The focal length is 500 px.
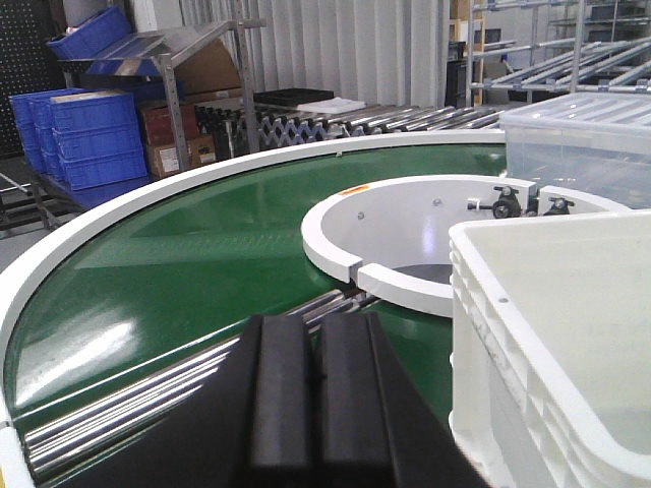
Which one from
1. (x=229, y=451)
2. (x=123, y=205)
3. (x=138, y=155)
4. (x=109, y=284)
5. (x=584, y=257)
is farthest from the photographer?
(x=138, y=155)

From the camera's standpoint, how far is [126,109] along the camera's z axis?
2.887 meters

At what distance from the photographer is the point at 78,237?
1.082m

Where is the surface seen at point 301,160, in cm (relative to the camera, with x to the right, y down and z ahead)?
(-3.8, -20.9, 166.4)

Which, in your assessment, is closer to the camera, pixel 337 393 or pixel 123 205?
pixel 337 393

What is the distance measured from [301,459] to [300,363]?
23mm

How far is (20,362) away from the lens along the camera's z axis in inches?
27.57

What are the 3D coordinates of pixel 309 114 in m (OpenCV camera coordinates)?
(-0.018, -0.591, 2.728)

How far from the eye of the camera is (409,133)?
1.748 m

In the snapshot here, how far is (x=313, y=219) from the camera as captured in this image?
3.379 ft

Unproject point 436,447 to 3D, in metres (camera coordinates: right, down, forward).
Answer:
(0.019, 0.034, 0.076)

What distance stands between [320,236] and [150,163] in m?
2.392

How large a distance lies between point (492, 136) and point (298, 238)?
95.4 cm

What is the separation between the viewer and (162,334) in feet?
2.436

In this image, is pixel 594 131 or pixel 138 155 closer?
pixel 594 131

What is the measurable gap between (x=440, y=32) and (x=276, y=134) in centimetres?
103.3

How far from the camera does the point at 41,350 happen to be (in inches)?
28.54

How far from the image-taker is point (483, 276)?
37.3 cm

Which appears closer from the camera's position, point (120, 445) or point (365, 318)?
point (365, 318)

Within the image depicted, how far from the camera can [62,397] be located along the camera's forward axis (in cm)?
62.7

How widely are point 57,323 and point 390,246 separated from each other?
0.745m

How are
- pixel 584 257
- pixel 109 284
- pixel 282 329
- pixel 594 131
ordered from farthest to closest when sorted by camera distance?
pixel 594 131
pixel 109 284
pixel 584 257
pixel 282 329

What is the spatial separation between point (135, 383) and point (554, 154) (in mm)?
985
